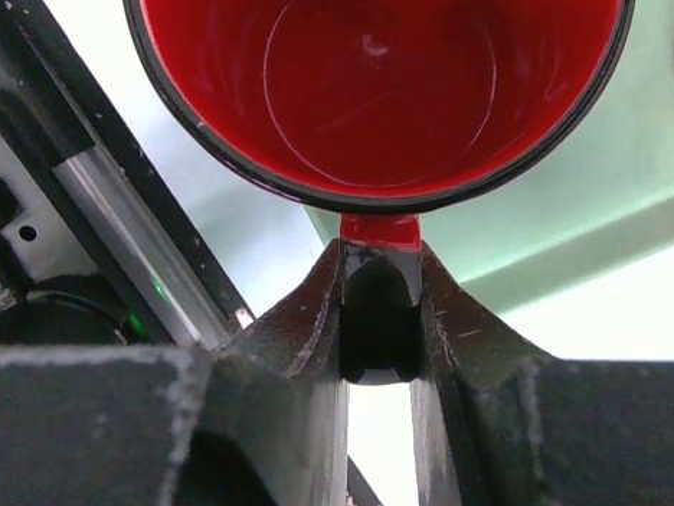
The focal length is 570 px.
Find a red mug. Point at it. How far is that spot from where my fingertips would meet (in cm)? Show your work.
Where the fingertips would meet: pixel (380, 251), depth ~ 14.9 cm
Red mug: pixel (380, 22), depth ~ 15.9 cm
Ahead = object depth - fingertip depth = 15.9 - 14.9 = 1.0 cm
Right of the fingertips ~ 0.0 cm
Down from the fingertips ~ -6.4 cm
Distance = sqrt(ahead**2 + right**2 + down**2) = sqrt(1.0**2 + 0.0**2 + (-6.4)**2) = 6.5 cm
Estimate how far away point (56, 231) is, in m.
0.210
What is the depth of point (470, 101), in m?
0.157
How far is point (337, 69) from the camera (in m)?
0.158
